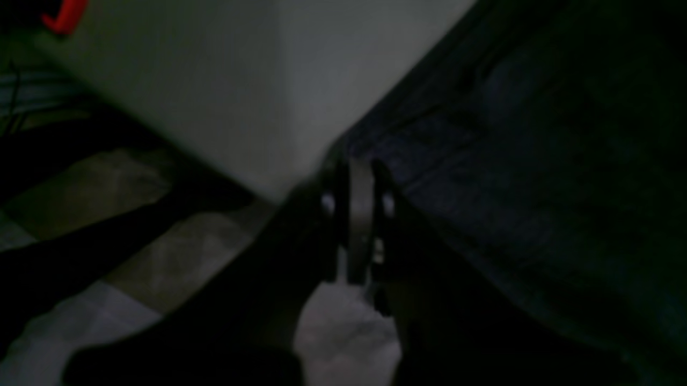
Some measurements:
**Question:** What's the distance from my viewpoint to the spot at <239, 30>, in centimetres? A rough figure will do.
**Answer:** Approx. 12 centimetres.

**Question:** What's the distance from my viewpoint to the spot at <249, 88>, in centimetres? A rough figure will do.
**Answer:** Approx. 13 centimetres.

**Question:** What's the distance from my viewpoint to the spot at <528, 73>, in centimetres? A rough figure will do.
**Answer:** Approx. 12 centimetres.

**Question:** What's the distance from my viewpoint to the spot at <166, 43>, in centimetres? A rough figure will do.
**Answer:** Approx. 12 centimetres.

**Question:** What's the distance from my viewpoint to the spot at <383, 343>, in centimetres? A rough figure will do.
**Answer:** Approx. 112 centimetres.

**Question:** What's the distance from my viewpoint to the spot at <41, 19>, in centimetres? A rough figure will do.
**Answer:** Approx. 12 centimetres.

